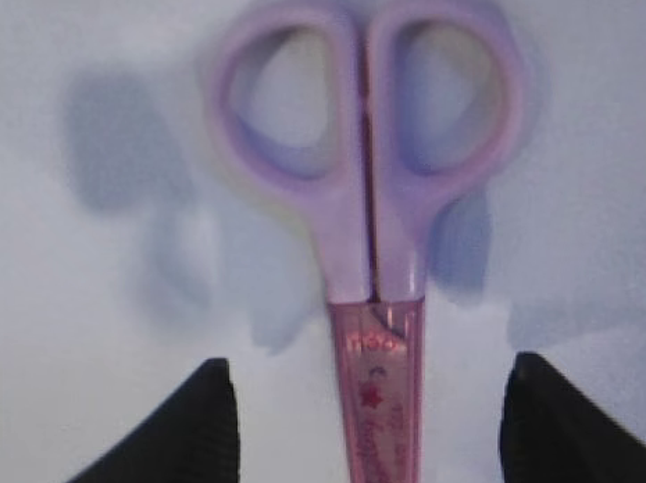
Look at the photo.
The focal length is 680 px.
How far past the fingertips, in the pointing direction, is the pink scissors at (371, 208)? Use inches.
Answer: 0.7 in
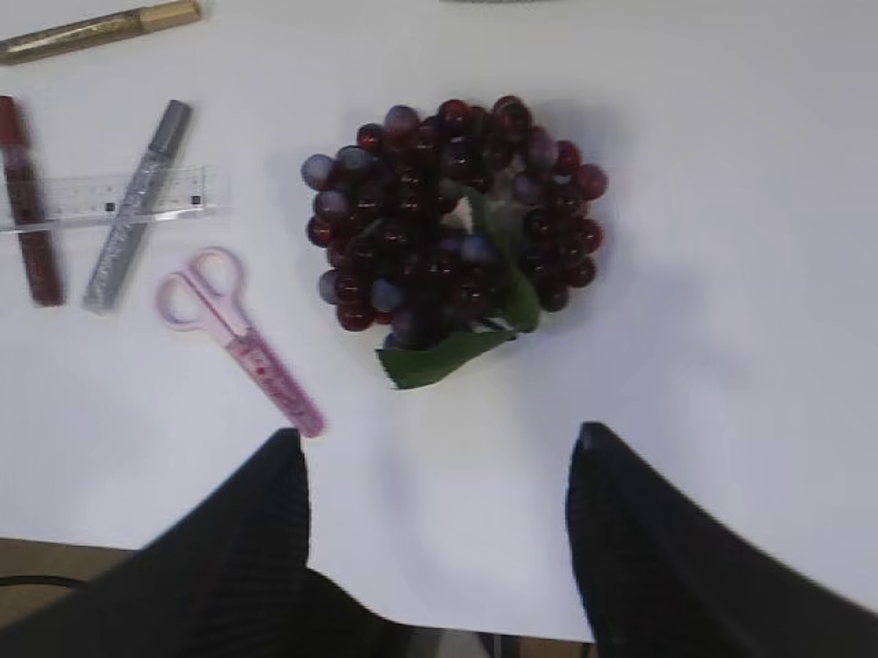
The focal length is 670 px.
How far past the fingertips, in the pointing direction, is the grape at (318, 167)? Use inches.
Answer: 8.9 in
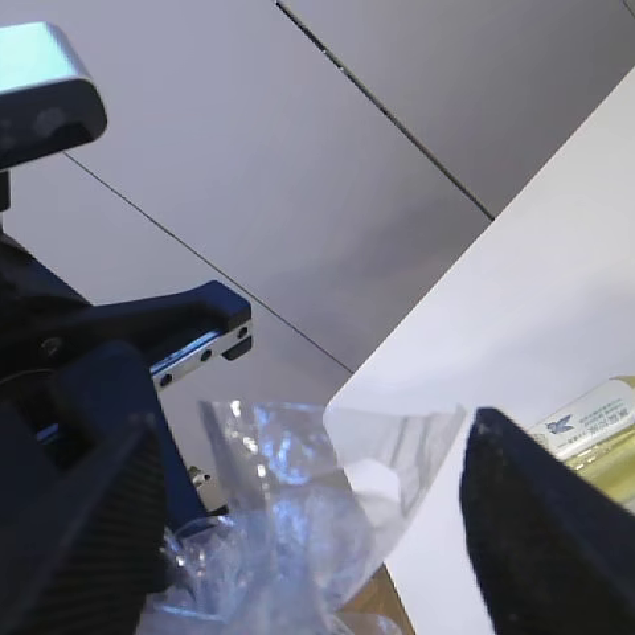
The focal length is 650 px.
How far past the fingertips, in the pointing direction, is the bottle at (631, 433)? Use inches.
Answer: 10.2 in
